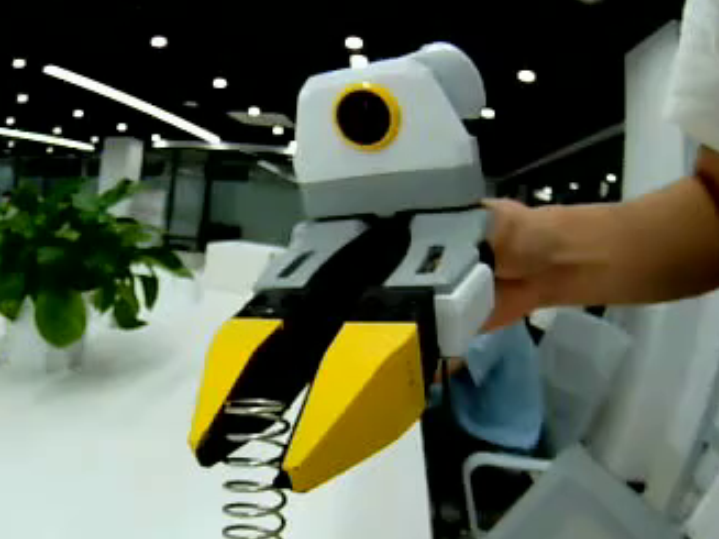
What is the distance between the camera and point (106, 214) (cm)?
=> Roughly 57.8 centimeters.
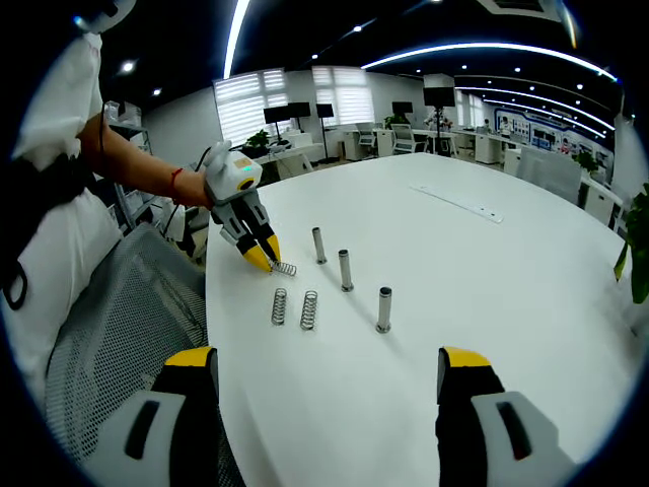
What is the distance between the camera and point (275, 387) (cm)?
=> Roughly 17.8 centimeters.
